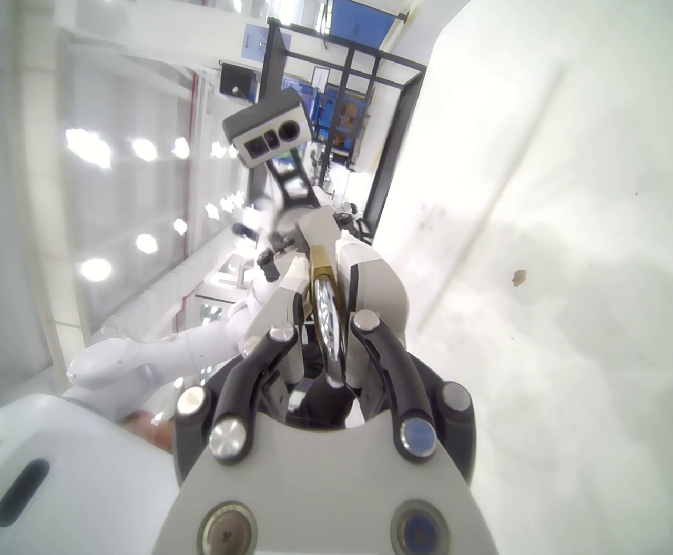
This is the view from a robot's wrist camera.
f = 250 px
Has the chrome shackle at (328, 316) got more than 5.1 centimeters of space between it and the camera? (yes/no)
Yes.

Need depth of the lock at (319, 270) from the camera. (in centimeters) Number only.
11.4

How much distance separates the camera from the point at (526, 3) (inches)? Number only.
8.8

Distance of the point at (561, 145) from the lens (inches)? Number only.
6.9

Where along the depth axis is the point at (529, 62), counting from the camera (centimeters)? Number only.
21.7

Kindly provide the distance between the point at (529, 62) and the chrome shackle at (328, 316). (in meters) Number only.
0.303

